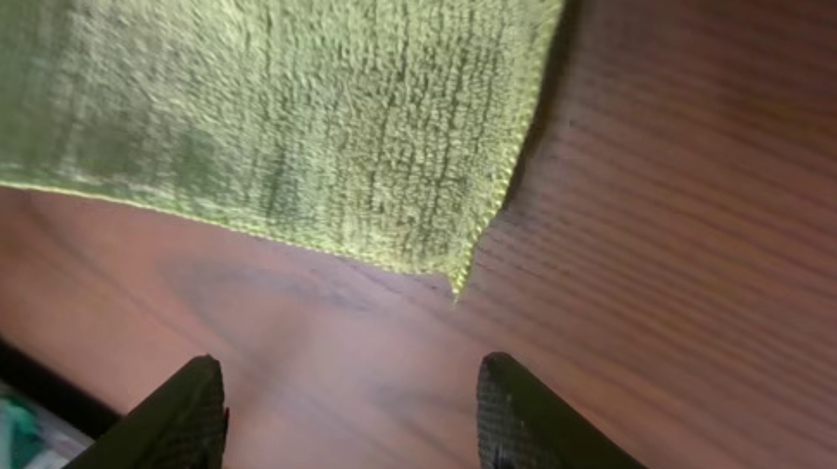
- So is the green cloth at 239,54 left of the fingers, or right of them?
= left
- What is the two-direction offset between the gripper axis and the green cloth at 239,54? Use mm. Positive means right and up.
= (-30, 41)
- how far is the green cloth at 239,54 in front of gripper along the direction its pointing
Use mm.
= 87
